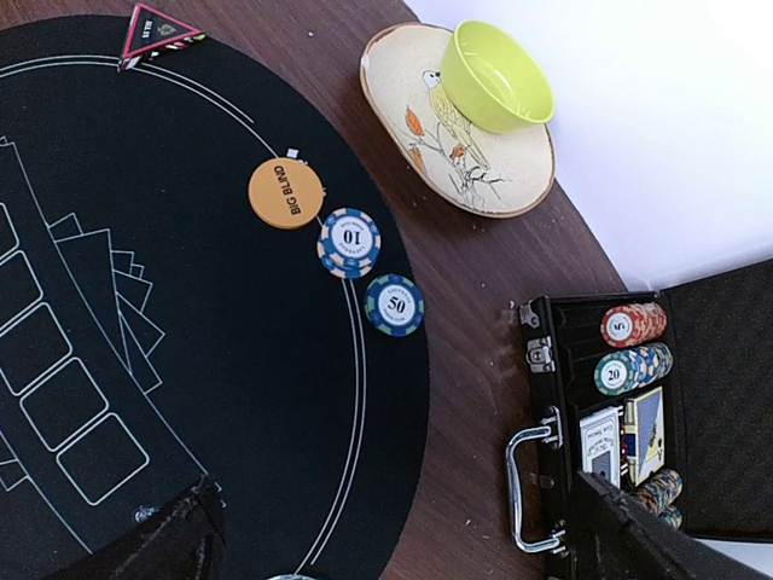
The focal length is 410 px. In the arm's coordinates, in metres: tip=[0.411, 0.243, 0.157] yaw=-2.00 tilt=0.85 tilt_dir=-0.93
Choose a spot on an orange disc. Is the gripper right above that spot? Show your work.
Orange disc: at (285, 187)
Spot straight below the gripper: (279, 453)
Offset right in the picture ≈ -0.007 m
Offset up in the picture ≈ 0.159 m
Picture right, in the arm's axes = (cos(yaw), sin(yaw)) = (cos(-2.00), sin(-2.00)) = (-0.416, -0.909)
Picture up, in the arm's axes = (-sin(yaw), cos(yaw)) = (0.909, -0.416)
Move = offset right * picture right + offset up * picture up = -0.007 * (-0.416, -0.909) + 0.159 * (0.909, -0.416) = (0.147, -0.060) m
Target = tip + move = (0.411, 0.243) + (0.147, -0.060) = (0.558, 0.183) m
Distance to move = sqrt(0.147^2 + (-0.060)^2) = 0.159 m
Lined up (within 0.02 m)? 0.159 >= 0.02, so no
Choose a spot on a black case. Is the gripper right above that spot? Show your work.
Black case: at (718, 387)
Spot straight below the gripper: (279, 453)
Offset right in the picture ≈ 0.416 m
Offset up in the picture ≈ 0.018 m
Picture right, in the arm's axes = (cos(yaw), sin(yaw)) = (cos(-2.00), sin(-2.00)) = (-0.416, -0.909)
Picture up, in the arm's axes = (-sin(yaw), cos(yaw)) = (0.909, -0.416)
Move = offset right * picture right + offset up * picture up = 0.416 * (-0.416, -0.909) + 0.018 * (0.909, -0.416) = (-0.157, -0.386) m
Target = tip + move = (0.411, 0.243) + (-0.157, -0.386) = (0.254, -0.143) m
Distance to move = sqrt((-0.157)^2 + (-0.386)^2) = 0.417 m
Lined up (within 0.02 m)? 0.417 >= 0.02, so no
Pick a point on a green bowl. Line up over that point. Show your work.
Green bowl: at (509, 90)
Spot straight below the gripper: (279, 453)
Offset right in the picture ≈ 0.180 m
Offset up in the picture ≈ 0.306 m
Picture right, in the arm's axes = (cos(yaw), sin(yaw)) = (cos(-2.00), sin(-2.00)) = (-0.416, -0.909)
Picture up, in the arm's axes = (-sin(yaw), cos(yaw)) = (0.909, -0.416)
Move = offset right * picture right + offset up * picture up = 0.180 * (-0.416, -0.909) + 0.306 * (0.909, -0.416) = (0.203, -0.291) m
Target = tip + move = (0.411, 0.243) + (0.203, -0.291) = (0.614, -0.048) m
Distance to move = sqrt(0.203^2 + (-0.291)^2) = 0.355 m
Lined up before moving (within 0.02 m)? 0.355 >= 0.02, so no
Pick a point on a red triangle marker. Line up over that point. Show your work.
Red triangle marker: at (157, 33)
Spot straight below the gripper: (279, 453)
Offset right in the picture ≈ -0.122 m
Offset up in the picture ≈ 0.262 m
Picture right, in the arm's axes = (cos(yaw), sin(yaw)) = (cos(-2.00), sin(-2.00)) = (-0.416, -0.909)
Picture up, in the arm's axes = (-sin(yaw), cos(yaw)) = (0.909, -0.416)
Move = offset right * picture right + offset up * picture up = -0.122 * (-0.416, -0.909) + 0.262 * (0.909, -0.416) = (0.289, 0.002) m
Target = tip + move = (0.411, 0.243) + (0.289, 0.002) = (0.700, 0.245) m
Distance to move = sqrt(0.289^2 + 0.002^2) = 0.289 m
Lined up before moving (within 0.02 m)? 0.289 >= 0.02, so no
